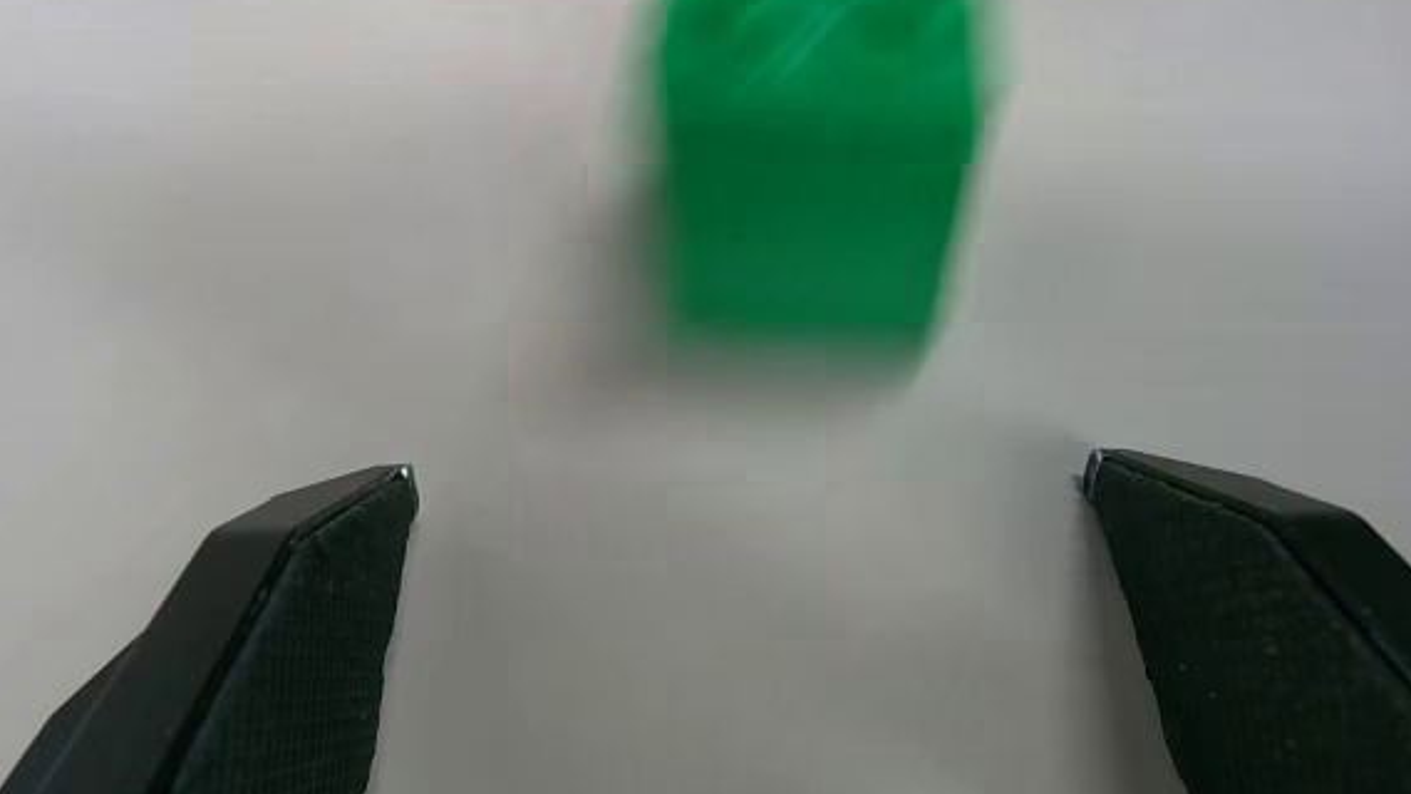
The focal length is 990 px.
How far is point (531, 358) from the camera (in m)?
0.106
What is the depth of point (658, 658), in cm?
8.8
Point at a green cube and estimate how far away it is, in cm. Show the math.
Pixel: (817, 105)
Opposite edges: (653, 80), (986, 109)
Apparent span = √((986 - 653)² + (109 - 80)²) = 334 px
Real span ≈ 2.8 cm
Depth = focal length · real span / apparent span = 990 · 2.8 / 334 = 8.3 cm
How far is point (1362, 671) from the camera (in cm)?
6.2
